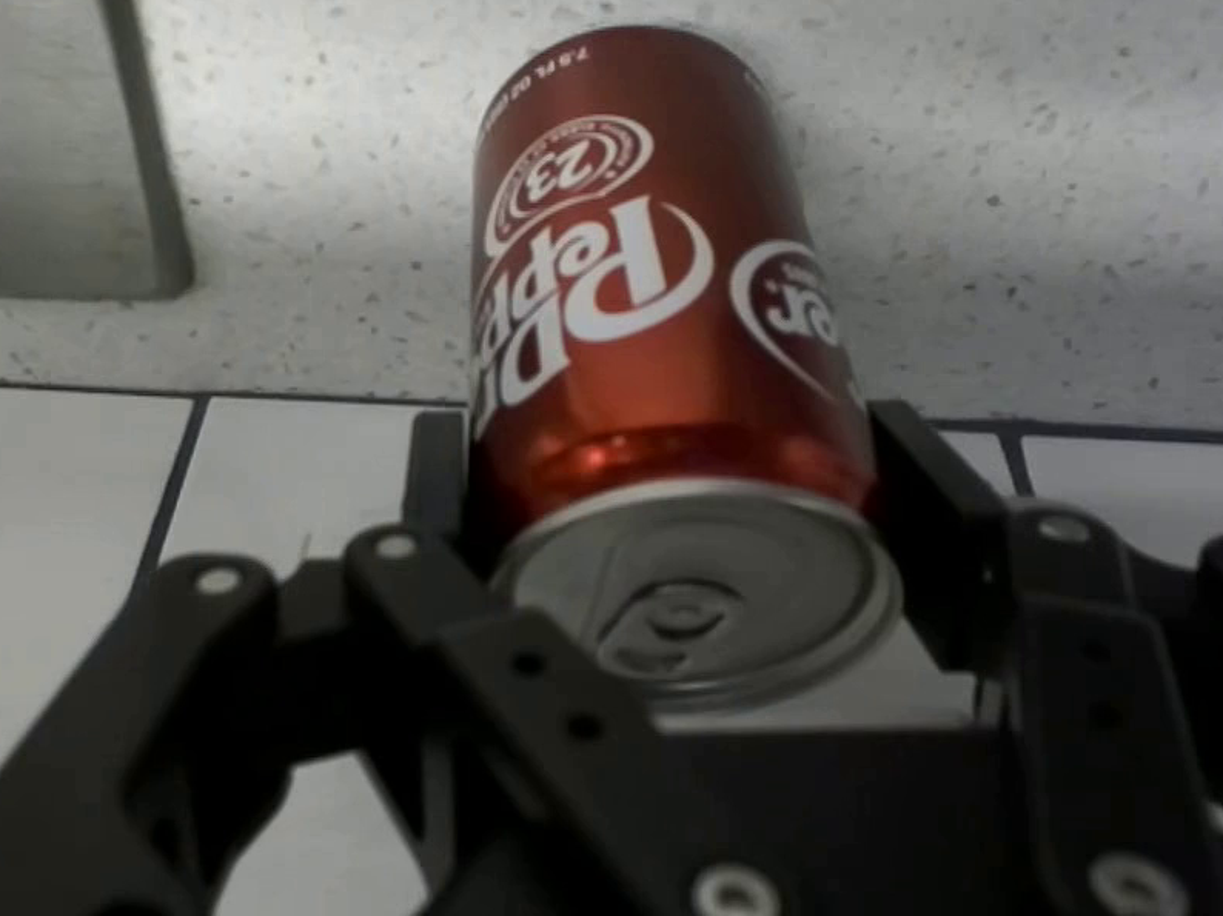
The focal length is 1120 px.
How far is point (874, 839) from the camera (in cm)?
8.1
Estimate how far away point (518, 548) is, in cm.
13.9
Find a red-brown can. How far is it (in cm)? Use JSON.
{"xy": [673, 467], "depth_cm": 13.3}
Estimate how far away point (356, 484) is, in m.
0.276
